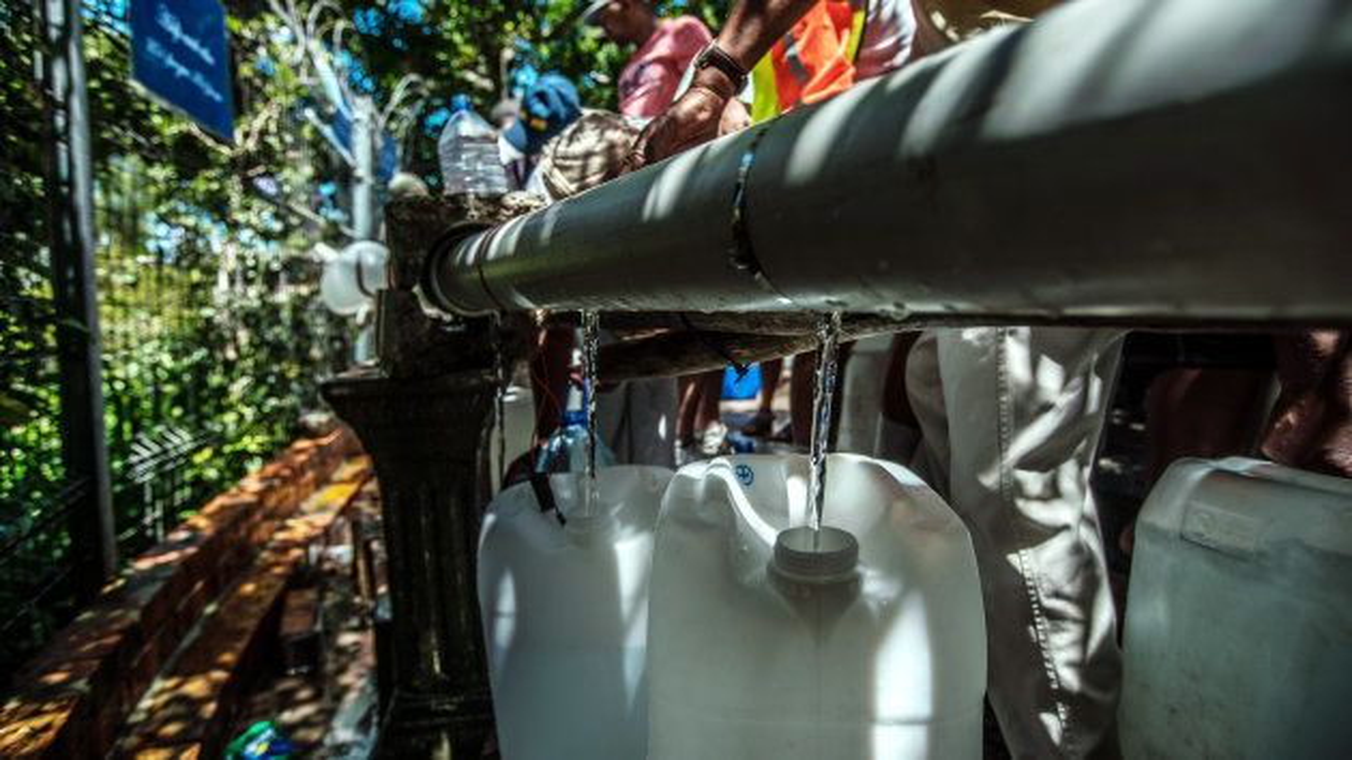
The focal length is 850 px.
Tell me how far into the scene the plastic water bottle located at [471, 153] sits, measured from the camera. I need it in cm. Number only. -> 167.0
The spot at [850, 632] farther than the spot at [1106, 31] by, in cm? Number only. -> 37.2
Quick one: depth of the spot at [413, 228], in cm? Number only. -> 125.4
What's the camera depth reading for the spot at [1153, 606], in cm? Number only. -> 101.8
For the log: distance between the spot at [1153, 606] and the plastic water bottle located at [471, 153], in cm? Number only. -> 137.8
